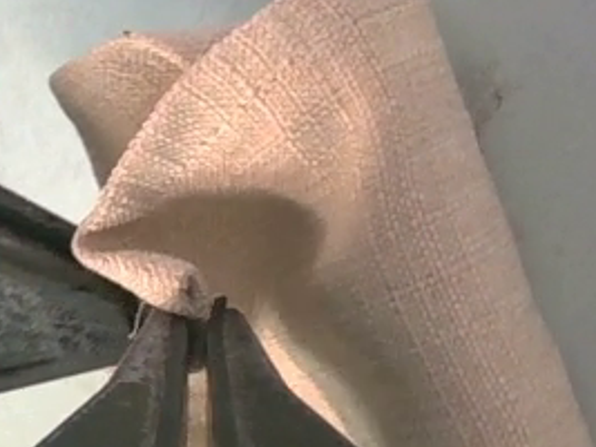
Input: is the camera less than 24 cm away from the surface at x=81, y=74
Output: yes
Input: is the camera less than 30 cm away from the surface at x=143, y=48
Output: yes
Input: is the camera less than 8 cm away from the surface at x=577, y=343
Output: no
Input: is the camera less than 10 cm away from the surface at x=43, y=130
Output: no
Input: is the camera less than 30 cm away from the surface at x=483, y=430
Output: yes
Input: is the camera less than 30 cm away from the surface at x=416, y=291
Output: yes
